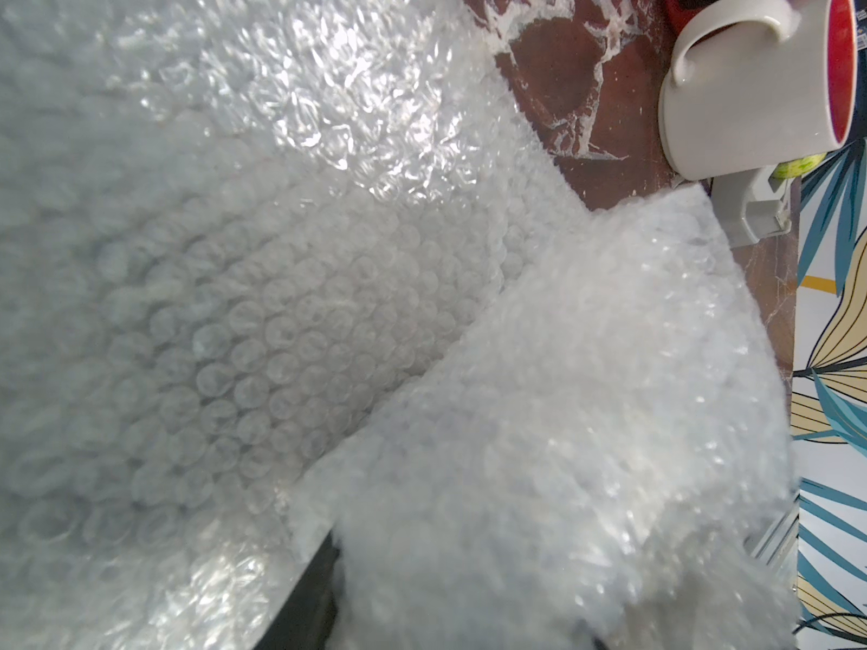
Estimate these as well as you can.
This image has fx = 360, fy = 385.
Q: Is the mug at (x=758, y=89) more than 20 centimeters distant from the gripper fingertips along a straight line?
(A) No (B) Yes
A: (B) Yes
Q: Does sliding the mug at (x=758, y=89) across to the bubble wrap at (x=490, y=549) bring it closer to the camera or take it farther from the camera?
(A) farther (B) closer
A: (B) closer
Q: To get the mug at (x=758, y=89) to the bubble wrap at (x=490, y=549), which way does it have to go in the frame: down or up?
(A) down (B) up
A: (A) down
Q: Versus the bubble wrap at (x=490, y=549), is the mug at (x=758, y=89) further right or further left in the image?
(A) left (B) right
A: (B) right
